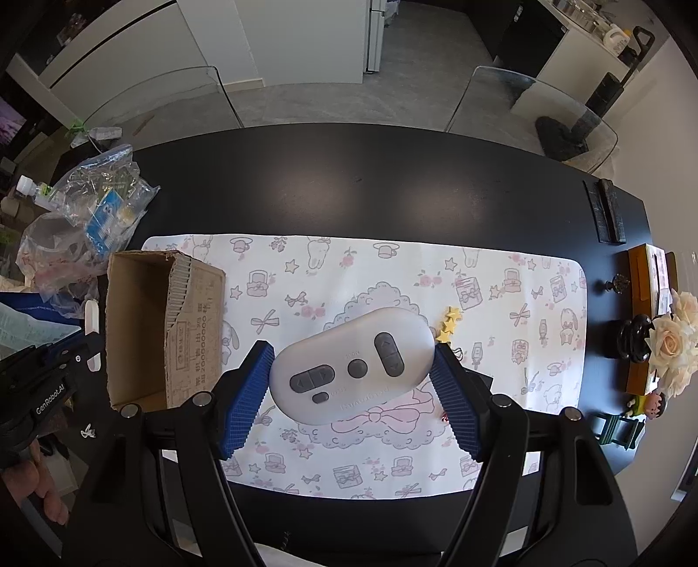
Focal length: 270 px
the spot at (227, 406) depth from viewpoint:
70mm
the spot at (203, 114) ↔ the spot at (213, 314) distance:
1612mm
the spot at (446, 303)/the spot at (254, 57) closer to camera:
The spot at (446, 303)
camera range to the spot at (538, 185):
388mm
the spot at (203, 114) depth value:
1276mm
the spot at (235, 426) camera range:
69mm
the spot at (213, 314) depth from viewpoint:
317mm
